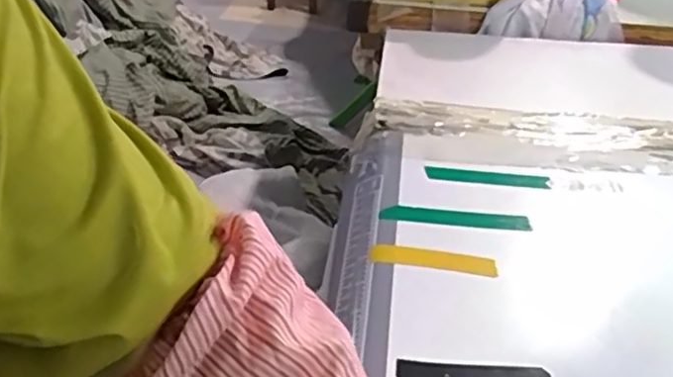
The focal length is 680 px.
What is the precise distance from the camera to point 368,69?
52.62 inches

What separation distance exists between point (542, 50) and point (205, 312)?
2.168 feet

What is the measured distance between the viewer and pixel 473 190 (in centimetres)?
55.2

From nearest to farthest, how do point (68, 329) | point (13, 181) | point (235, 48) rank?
point (13, 181) → point (68, 329) → point (235, 48)

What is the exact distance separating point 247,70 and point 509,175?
2122mm

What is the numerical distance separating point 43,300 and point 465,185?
372 mm

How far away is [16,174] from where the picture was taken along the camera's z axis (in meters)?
0.226

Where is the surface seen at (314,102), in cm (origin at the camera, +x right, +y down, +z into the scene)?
(-7.7, -30.9, 240.0)

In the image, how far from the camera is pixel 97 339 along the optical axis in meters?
0.261

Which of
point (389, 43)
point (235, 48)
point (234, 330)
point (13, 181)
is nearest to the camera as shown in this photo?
point (13, 181)

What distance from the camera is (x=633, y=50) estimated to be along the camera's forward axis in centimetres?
80.1

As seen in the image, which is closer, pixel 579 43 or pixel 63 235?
pixel 63 235

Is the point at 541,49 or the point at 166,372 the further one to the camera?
the point at 541,49

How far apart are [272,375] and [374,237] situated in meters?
0.222

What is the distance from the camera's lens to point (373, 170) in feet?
1.858

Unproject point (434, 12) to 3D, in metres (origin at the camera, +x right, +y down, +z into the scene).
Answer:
(0.125, -0.225, 0.845)

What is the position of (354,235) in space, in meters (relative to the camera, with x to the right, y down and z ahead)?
(0.014, 0.035, 0.507)

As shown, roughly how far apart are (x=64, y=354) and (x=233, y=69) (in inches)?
93.13

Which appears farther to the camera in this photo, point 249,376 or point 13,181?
point 249,376

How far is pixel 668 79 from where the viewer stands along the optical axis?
0.761m

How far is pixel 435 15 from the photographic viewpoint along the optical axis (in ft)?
2.777

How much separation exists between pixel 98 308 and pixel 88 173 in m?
0.048

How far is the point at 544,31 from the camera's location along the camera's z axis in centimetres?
82.6
